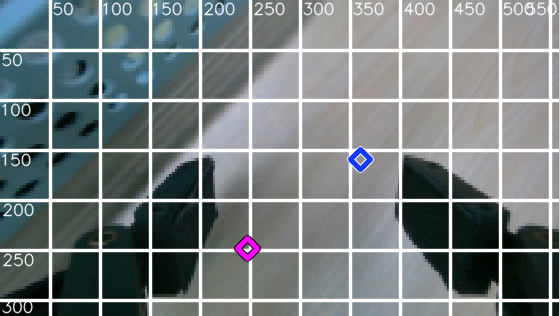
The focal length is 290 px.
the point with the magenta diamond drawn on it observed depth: 136 mm
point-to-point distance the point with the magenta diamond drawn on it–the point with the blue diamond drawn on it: 72 mm
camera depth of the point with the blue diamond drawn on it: 149 mm
